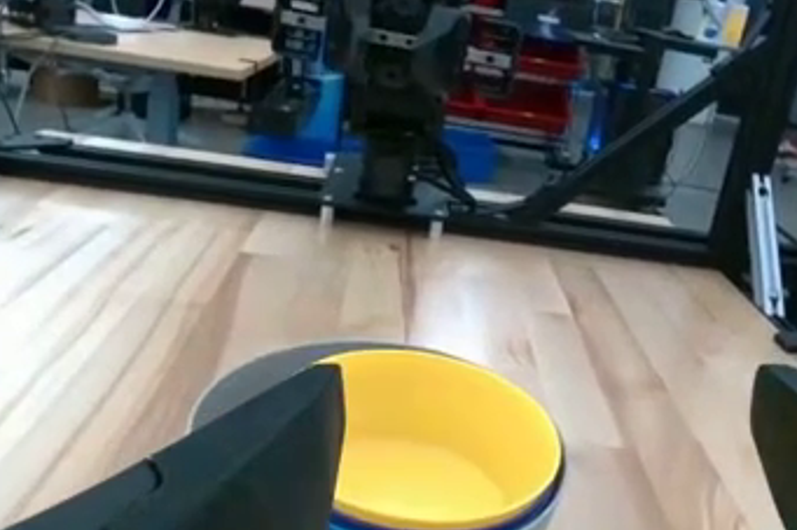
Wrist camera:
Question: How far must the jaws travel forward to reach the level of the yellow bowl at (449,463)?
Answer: 23.0cm.

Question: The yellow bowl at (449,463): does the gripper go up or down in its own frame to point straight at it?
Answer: Down.

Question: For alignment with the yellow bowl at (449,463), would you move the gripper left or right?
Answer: Left.

